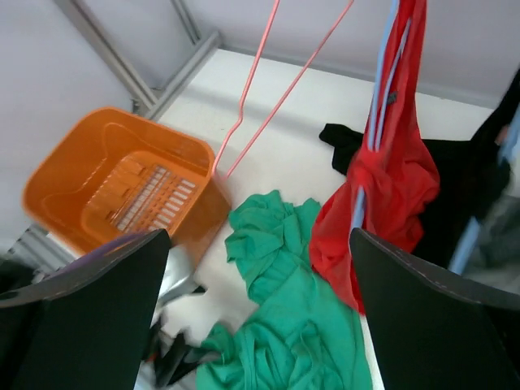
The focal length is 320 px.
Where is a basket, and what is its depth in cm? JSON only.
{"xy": [125, 174], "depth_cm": 78.3}
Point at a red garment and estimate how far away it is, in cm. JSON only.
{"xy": [398, 176], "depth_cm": 53.1}
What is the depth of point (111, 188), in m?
0.771
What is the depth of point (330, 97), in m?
0.760
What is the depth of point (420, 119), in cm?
67.4
